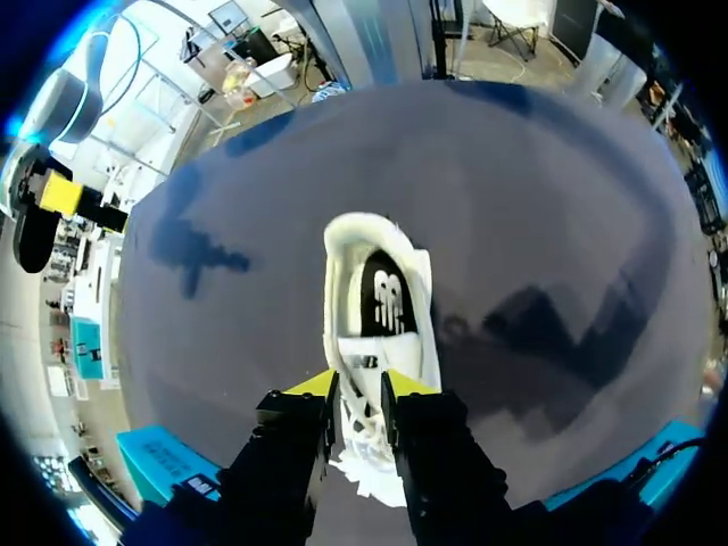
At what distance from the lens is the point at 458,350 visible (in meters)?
0.222

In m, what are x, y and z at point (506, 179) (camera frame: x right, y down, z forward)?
(0.173, -0.119, 0.233)

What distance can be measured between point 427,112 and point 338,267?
0.889 feet

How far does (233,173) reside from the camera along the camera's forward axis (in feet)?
1.153

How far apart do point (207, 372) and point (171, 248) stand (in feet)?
0.871

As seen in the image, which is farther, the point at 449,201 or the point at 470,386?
the point at 449,201

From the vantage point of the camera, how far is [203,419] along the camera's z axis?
0.294 m

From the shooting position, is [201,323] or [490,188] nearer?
[490,188]

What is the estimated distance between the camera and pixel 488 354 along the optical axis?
213mm

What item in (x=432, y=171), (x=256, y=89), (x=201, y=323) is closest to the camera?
(x=432, y=171)

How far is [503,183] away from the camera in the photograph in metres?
0.234

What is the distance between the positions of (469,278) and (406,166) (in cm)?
15.2

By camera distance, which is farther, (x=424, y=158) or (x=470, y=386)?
(x=424, y=158)

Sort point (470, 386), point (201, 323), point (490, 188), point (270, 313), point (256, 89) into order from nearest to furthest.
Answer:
point (470, 386) < point (490, 188) < point (270, 313) < point (201, 323) < point (256, 89)

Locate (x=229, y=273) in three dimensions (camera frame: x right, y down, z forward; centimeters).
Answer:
(-19.4, -0.7, 31.4)

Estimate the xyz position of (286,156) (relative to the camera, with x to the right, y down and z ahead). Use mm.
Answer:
(-117, -188, 322)

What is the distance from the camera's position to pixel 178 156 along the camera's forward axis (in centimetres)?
181.8

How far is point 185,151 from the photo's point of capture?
1.781 m

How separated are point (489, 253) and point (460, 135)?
0.532 feet

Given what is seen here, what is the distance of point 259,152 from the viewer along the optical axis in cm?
34.2

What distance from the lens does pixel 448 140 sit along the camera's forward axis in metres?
0.259

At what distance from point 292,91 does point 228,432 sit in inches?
84.23

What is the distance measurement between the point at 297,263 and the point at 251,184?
16.8cm
